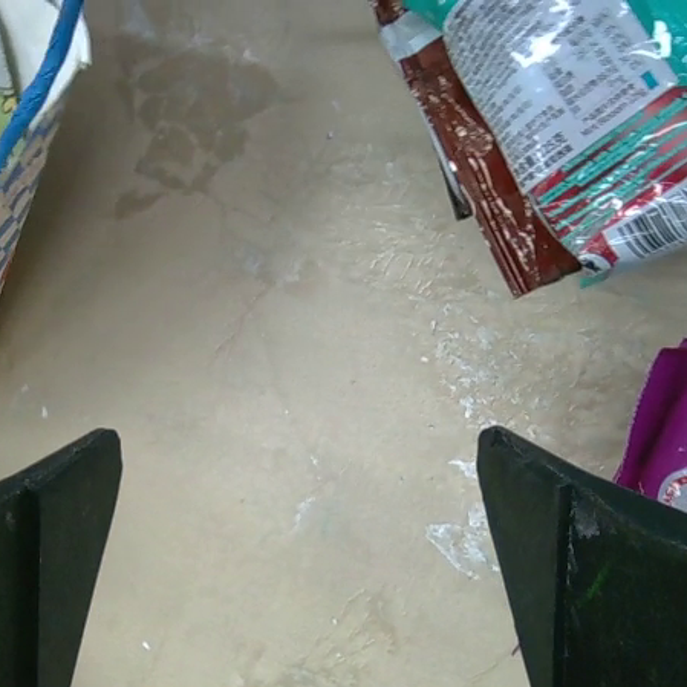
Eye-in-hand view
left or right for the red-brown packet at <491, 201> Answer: right
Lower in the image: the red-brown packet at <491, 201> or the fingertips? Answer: the fingertips
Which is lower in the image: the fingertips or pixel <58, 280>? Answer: the fingertips
